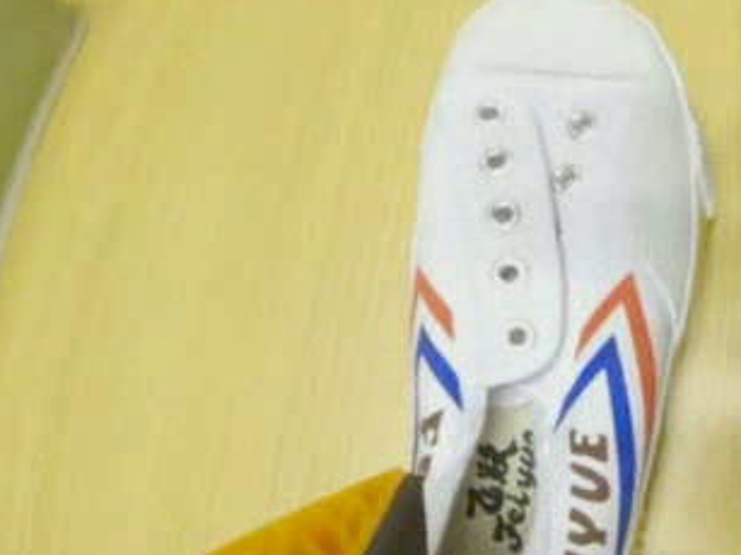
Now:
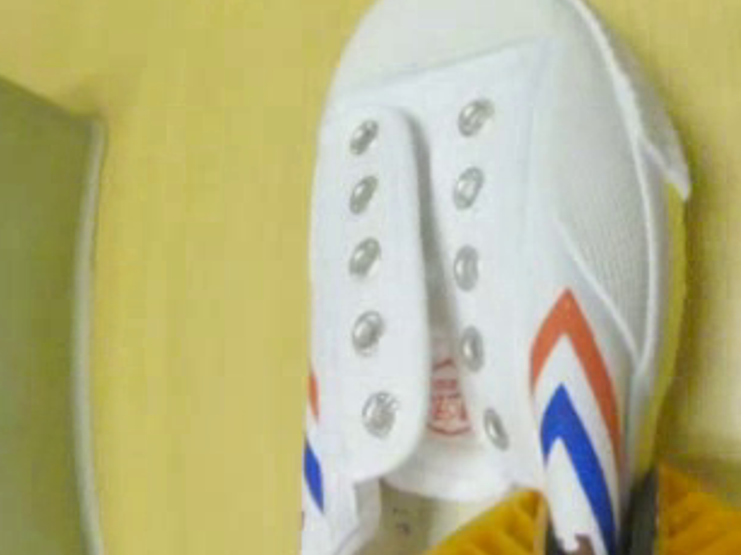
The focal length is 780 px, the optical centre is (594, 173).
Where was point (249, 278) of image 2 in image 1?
[187, 212]
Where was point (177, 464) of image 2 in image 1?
[64, 364]
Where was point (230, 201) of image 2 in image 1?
[189, 137]
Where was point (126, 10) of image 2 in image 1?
out of view
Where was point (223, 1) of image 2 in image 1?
out of view
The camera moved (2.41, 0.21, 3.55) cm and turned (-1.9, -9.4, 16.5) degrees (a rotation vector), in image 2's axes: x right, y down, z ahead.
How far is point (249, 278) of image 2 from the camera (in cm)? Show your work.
Match in image 1: (187, 212)
Lens distortion: too large to triangulate
Estimated depth ≈ 26.7 cm
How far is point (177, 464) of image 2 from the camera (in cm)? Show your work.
Match in image 1: (64, 364)
Lens distortion: too large to triangulate
Estimated depth ≈ 25.5 cm
